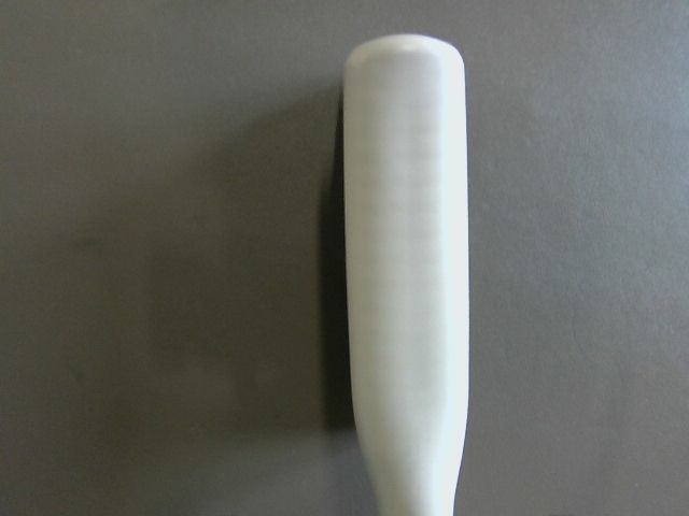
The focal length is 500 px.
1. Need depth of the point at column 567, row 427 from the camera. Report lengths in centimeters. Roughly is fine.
23
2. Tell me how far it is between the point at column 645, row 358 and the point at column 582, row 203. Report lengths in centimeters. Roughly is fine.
8
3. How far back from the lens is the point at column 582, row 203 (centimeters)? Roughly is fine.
22
